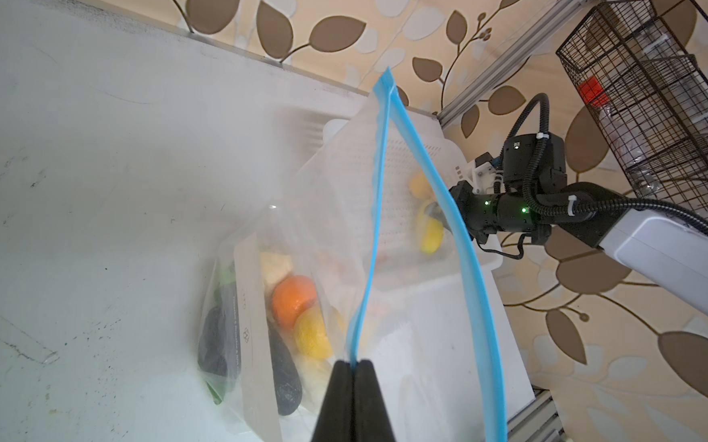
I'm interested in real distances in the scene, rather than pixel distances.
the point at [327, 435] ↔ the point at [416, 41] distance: 70.0 centimetres
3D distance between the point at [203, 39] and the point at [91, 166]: 30.1 centimetres
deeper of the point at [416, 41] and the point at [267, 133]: the point at [416, 41]
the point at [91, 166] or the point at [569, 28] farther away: the point at [569, 28]
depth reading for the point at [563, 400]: 59.7 centimetres
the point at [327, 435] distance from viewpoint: 6.3 centimetres
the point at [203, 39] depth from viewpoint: 48.8 centimetres
